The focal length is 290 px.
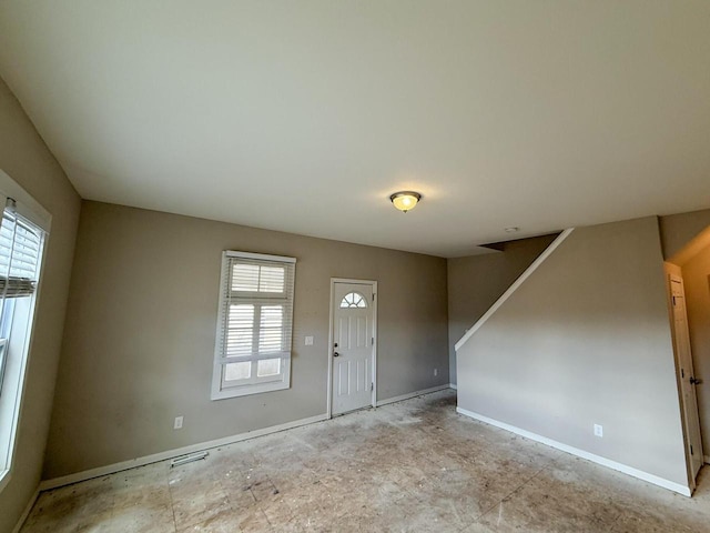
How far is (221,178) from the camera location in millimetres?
2438

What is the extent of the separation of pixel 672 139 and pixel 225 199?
341 cm

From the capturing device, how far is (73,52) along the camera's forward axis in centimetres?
122

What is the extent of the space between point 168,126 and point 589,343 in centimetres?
457

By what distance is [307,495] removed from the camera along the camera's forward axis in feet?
8.52

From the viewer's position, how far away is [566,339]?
11.9ft

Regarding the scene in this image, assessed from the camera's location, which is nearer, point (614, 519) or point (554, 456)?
point (614, 519)

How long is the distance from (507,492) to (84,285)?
4518mm

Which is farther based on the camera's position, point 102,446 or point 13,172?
point 102,446

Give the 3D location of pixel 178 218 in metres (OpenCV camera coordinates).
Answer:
(-2.09, -0.57, 3.45)

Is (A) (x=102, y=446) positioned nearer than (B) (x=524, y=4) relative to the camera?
No

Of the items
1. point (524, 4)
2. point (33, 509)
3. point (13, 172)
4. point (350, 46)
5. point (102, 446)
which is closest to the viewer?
point (524, 4)

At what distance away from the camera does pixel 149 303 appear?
321 cm

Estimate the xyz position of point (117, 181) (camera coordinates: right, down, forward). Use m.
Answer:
(-2.07, -0.74, 2.54)

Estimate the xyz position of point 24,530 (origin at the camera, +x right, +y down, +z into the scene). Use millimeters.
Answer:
(-2415, 1928, 2135)

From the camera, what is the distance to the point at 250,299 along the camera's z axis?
3770mm

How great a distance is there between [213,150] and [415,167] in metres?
1.43

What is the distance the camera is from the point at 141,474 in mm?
2885

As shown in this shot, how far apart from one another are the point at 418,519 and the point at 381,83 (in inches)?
120

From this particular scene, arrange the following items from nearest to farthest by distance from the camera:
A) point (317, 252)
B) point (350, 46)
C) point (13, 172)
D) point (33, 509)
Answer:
point (350, 46) → point (13, 172) → point (33, 509) → point (317, 252)

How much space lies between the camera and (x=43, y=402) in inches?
96.3

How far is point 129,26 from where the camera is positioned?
1088mm

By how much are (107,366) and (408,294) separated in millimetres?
4420
